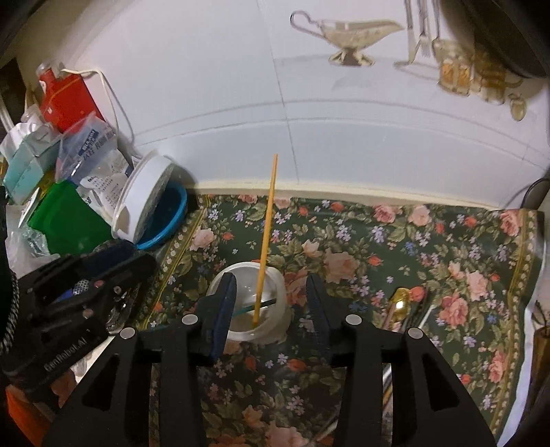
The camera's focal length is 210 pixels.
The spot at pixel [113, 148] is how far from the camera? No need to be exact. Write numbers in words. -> thirty-five centimetres
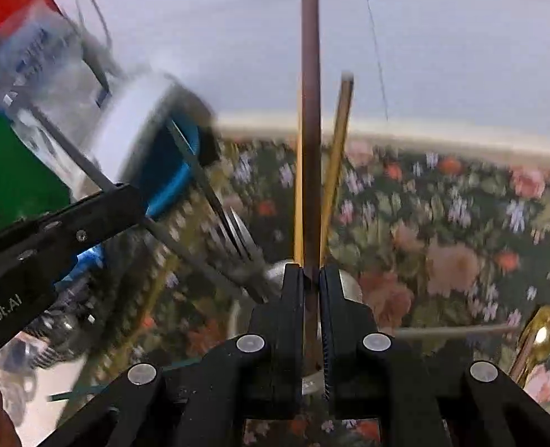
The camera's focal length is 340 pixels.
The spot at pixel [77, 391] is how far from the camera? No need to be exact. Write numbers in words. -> thirty-five centimetres
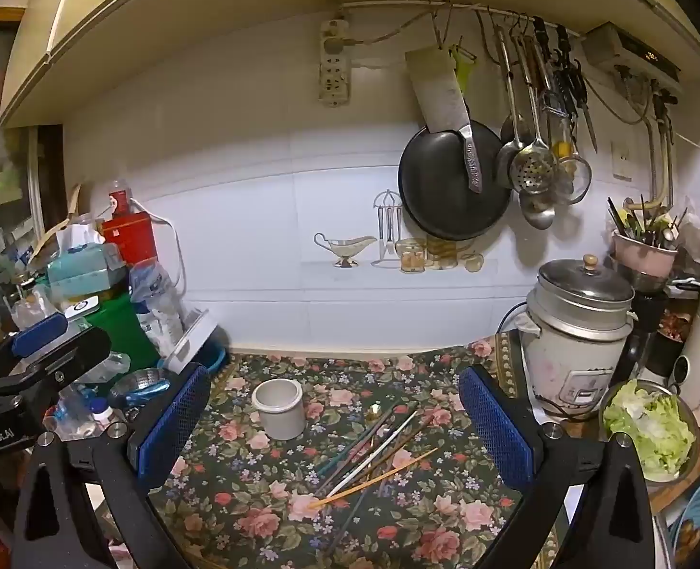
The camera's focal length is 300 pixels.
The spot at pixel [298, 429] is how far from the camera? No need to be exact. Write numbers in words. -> fifty-one centimetres
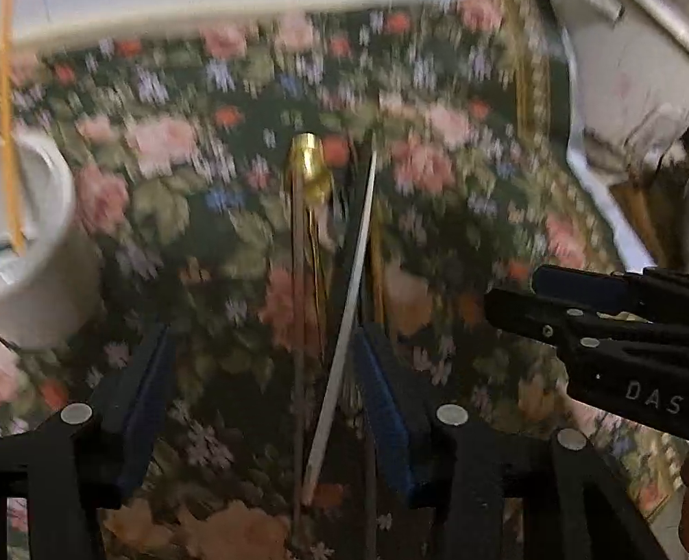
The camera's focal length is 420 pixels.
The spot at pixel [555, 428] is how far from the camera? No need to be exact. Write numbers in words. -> twenty-seven centimetres
